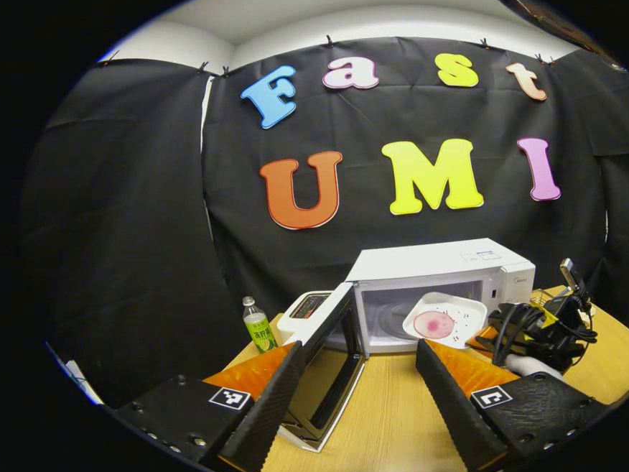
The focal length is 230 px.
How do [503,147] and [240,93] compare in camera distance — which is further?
[240,93]

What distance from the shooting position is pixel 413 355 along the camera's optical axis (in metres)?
0.422

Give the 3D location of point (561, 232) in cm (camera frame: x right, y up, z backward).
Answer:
(95.2, 3.0, -50.2)

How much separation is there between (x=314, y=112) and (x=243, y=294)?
84.5cm

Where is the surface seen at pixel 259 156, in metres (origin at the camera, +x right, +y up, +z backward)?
(-0.221, 0.338, -0.812)

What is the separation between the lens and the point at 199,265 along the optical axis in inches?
31.06

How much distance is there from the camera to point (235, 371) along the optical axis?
0.100 meters

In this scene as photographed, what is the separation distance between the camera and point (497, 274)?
1.079ft

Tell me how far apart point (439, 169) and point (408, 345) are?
63.4 cm

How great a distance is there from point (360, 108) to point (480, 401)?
91.4cm

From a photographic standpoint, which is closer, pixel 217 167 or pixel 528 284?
pixel 528 284

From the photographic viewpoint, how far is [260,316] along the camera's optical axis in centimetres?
51.4

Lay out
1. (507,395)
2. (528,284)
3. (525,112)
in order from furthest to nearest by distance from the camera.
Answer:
1. (525,112)
2. (528,284)
3. (507,395)

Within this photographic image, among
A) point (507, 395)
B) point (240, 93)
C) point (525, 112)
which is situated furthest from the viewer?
point (240, 93)

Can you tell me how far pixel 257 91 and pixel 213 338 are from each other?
115.1 cm

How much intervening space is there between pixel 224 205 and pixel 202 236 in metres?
0.155

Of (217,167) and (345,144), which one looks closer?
(345,144)

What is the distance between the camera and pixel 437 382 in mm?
85

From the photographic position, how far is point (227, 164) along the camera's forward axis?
2.742 feet

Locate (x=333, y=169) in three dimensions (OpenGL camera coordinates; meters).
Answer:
(0.058, 0.260, -0.758)

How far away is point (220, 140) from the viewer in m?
0.839

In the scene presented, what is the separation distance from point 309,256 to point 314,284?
118 millimetres

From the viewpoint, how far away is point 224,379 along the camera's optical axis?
0.295 feet
